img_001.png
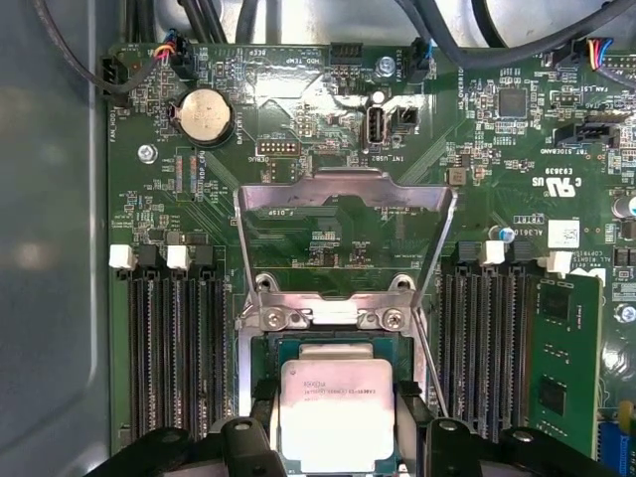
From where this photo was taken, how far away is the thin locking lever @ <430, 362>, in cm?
Roughly 15.8 cm.
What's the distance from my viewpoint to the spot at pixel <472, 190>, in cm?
Roughly 15.8 cm.
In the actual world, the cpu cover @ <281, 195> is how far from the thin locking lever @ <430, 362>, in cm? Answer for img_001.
Roughly 9.0 cm.
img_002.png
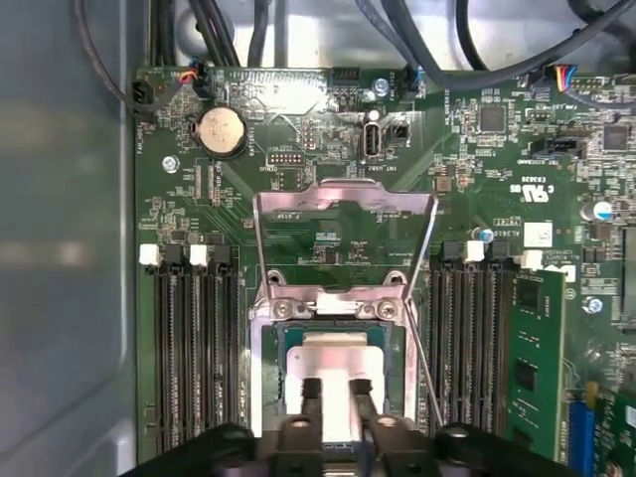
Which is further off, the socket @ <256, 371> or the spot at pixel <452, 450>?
The socket @ <256, 371>.
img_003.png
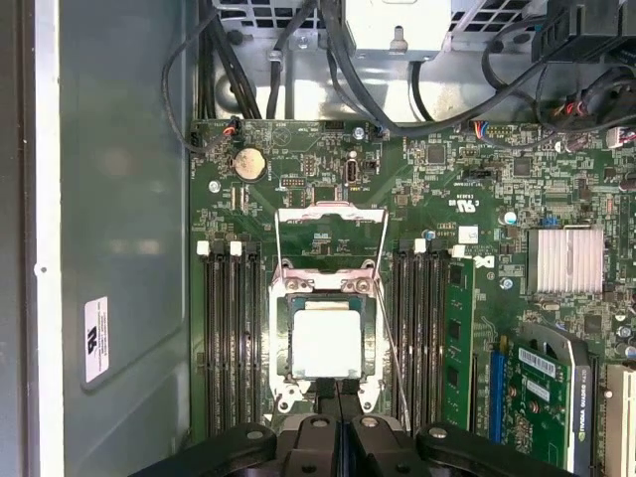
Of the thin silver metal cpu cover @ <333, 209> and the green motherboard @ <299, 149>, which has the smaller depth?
The thin silver metal cpu cover.
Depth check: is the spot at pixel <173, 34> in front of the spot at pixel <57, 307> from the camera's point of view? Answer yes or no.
No.
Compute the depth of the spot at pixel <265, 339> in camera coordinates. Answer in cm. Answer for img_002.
Roughly 17.7 cm.
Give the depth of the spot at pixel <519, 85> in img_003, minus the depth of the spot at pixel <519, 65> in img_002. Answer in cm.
7.0 cm.
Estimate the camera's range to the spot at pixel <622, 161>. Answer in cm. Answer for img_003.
Roughly 26.2 cm.
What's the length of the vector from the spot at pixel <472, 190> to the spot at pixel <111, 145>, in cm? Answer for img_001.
Roughly 14.5 cm.
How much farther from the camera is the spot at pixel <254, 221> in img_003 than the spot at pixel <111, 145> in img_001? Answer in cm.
10.4 cm.
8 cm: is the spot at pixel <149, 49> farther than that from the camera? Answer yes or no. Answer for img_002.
Yes.
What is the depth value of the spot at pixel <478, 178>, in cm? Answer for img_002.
Roughly 18.0 cm.
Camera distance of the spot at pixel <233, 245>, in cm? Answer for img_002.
Roughly 17.8 cm.
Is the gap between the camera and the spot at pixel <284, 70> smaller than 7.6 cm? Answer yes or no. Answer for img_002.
No.
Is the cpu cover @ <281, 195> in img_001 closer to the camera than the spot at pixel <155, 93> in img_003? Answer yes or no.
Yes.
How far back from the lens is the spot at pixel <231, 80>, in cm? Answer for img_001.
Roughly 15.6 cm.
